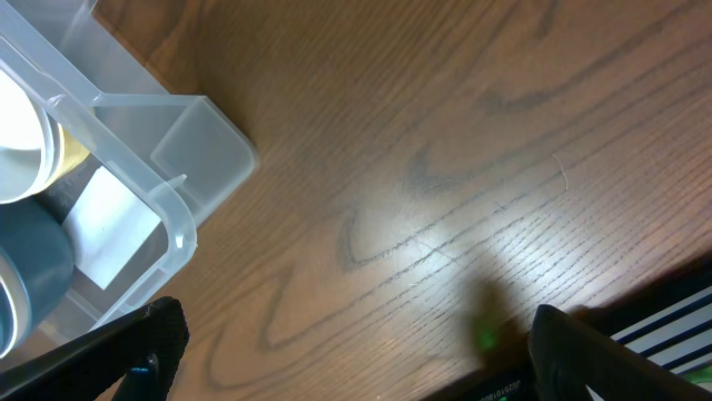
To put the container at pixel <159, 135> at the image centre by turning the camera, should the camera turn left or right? Left.
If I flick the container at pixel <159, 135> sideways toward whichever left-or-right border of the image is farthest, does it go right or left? Right.
